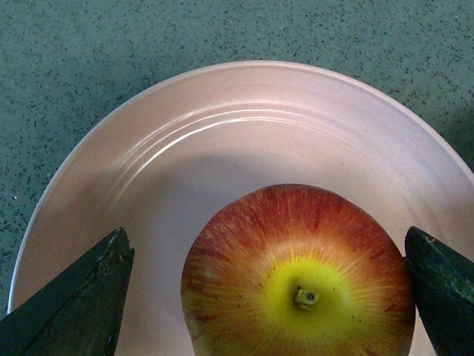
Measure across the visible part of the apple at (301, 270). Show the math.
Actual span ≈ 6.3 cm
Opposite edges: (183, 270), (406, 270)
Span in the image = 406 - 183 = 223 px
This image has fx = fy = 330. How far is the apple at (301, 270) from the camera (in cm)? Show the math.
Depth = focal length * actual span / span in the image = 330 * 6.3 / 223 = 9.3 cm
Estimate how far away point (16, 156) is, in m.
0.18
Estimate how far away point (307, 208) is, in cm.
9.4
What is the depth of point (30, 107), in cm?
19.3
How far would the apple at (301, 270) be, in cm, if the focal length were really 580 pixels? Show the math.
Depth = focal length * actual span / span in the image = 580 * 6.3 / 223 = 16.4 cm
